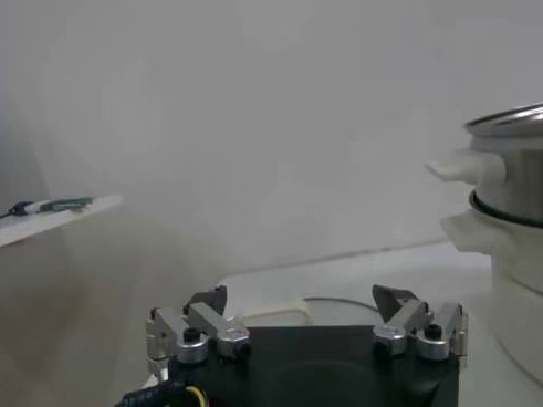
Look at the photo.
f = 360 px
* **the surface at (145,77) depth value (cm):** 69.5
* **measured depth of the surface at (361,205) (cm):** 66.9
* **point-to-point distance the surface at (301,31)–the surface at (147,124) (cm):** 33.6
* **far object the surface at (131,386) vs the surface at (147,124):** surface at (131,386)
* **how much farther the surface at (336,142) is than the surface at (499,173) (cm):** 39.7
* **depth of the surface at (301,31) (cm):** 63.0
